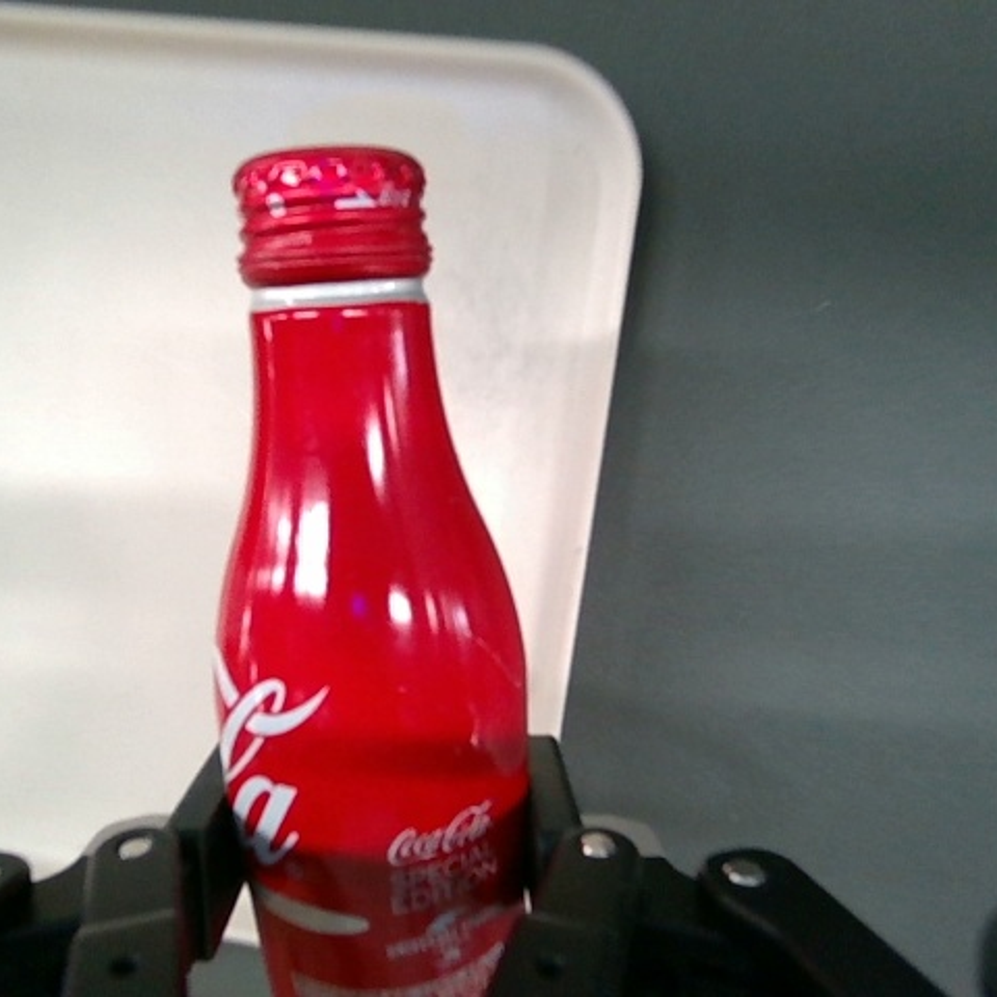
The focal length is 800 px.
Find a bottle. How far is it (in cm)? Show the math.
Location: (370, 663)
Edges: (227, 572), (501, 572)
Span in the image = 501 - 227 = 274 px
True span ≈ 4.0 cm
Depth = focal length × true span / span in the image = 800 × 4.0 / 274 = 11.7 cm
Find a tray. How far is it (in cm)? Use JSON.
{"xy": [1, 347], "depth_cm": 24.5}
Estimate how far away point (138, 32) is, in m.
0.230
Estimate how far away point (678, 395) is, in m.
0.225
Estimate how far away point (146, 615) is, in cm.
24.8
